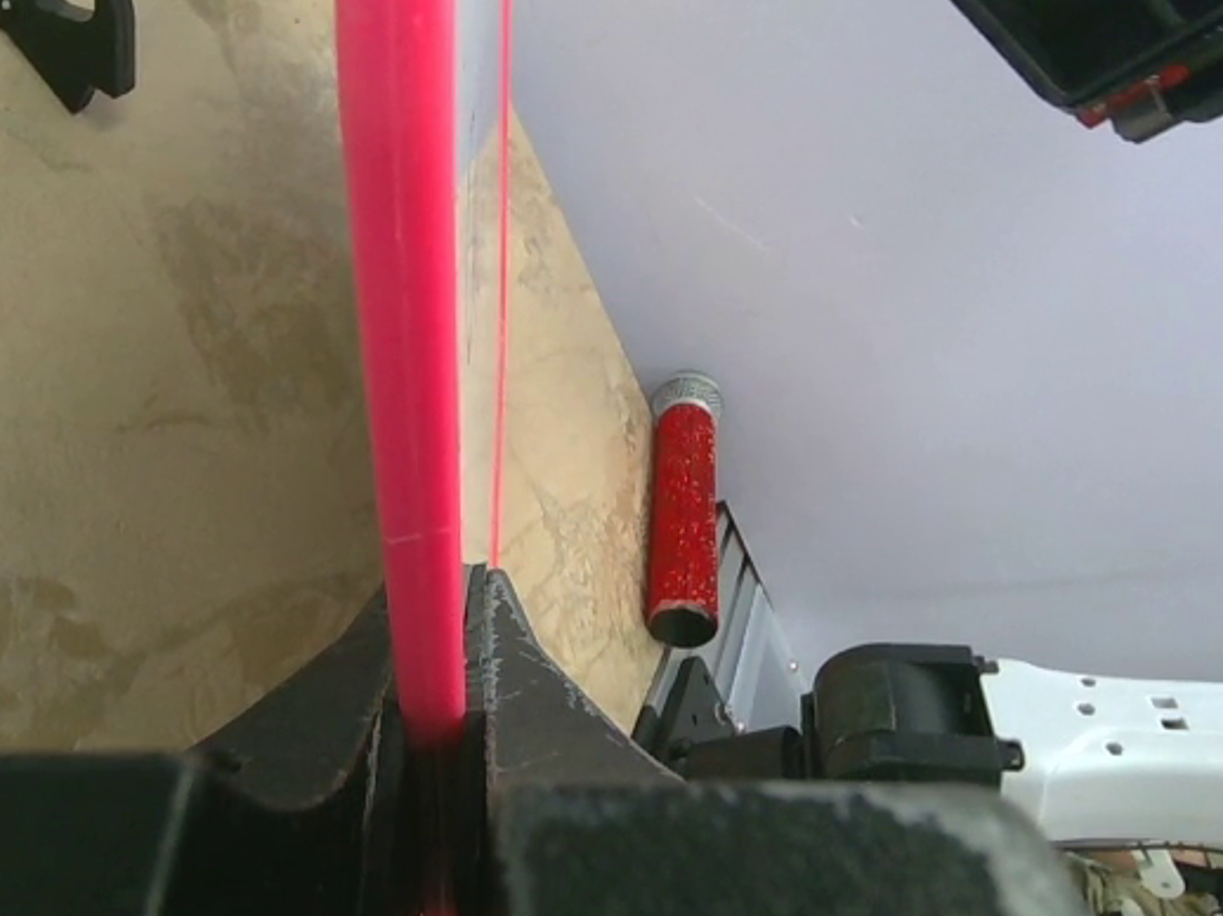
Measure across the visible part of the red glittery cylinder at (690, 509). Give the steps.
Actual size ≈ 3.8 cm
Edges: (652, 509), (713, 510)
Size in pixels = √((713 − 652)² + (510 − 509)²) = 61 px
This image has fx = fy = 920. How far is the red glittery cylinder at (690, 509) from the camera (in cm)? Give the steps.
Distance = focal length × actual size / size in pixels = 920 × 3.8 / 61 = 57.3 cm
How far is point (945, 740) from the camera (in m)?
0.366
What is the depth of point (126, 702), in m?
0.223
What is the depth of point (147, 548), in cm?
24.4
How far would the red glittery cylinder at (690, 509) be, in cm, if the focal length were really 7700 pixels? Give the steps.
Distance = focal length × actual size / size in pixels = 7700 × 3.8 / 61 = 479.7 cm
